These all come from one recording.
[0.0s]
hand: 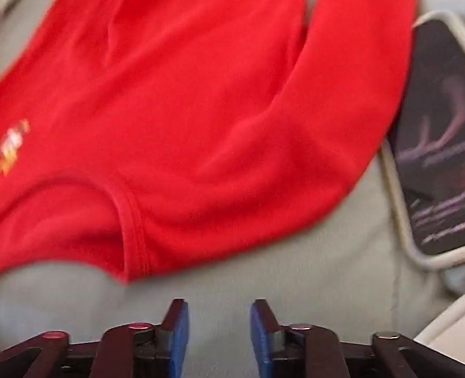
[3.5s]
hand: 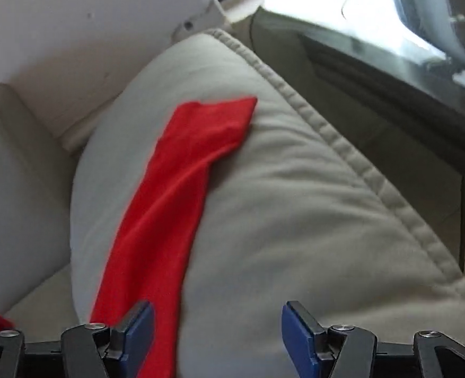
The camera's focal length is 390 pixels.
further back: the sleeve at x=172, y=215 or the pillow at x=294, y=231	The sleeve.
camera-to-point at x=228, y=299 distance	23.0 cm.
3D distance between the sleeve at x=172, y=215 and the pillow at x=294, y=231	9.5 cm.
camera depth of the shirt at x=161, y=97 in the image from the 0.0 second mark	27.8 cm.
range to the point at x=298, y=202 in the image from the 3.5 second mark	25.3 cm.
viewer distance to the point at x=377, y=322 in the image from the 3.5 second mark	18.6 cm.
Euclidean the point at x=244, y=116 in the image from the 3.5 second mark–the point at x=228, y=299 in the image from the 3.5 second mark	15.7 cm.
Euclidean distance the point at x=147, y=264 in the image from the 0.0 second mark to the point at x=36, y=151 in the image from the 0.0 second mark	16.2 cm.
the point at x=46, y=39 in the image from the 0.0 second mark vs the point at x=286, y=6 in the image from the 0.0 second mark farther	The point at x=46, y=39 in the image from the 0.0 second mark.
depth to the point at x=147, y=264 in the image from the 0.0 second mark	20.0 cm.
